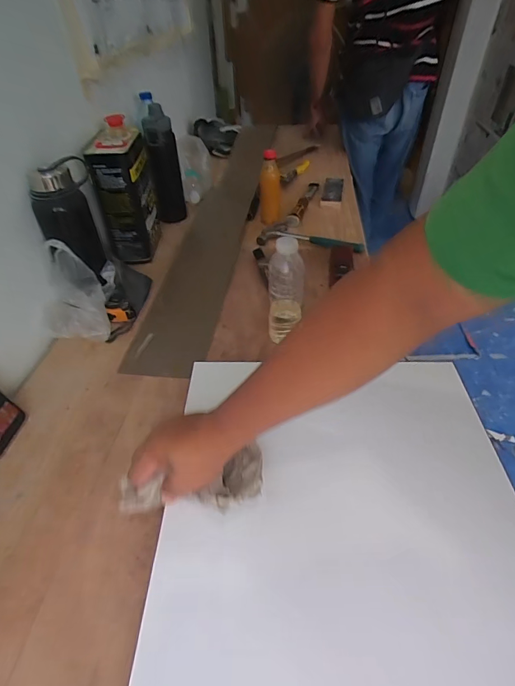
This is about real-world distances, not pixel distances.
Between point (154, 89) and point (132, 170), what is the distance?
0.751m

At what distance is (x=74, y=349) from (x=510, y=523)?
26.95 inches

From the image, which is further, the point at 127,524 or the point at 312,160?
the point at 312,160

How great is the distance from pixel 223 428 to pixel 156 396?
24.3 cm

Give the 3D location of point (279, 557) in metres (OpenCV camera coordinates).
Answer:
(0.023, 0.234, 0.417)

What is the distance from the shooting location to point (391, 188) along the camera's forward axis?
58.62 inches

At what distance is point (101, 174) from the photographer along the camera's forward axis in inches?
29.83

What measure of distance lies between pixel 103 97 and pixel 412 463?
0.981m

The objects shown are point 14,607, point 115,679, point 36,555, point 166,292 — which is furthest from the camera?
point 166,292

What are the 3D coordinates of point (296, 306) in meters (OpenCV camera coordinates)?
(0.063, -0.059, 0.617)

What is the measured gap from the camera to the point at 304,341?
34.3cm

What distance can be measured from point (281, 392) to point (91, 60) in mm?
836

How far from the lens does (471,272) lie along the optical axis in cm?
24.5

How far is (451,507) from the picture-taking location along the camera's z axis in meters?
0.456

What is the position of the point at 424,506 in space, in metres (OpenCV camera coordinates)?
(0.199, 0.194, 0.456)

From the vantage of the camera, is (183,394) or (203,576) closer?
(203,576)

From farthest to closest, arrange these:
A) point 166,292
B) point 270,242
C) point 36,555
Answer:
point 270,242, point 166,292, point 36,555

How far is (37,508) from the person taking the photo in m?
0.470

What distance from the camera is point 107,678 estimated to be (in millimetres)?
346

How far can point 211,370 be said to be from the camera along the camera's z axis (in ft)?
1.942

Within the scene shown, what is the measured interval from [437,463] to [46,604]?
467 mm

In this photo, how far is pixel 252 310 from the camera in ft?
2.443

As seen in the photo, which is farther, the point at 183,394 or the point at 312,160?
the point at 312,160
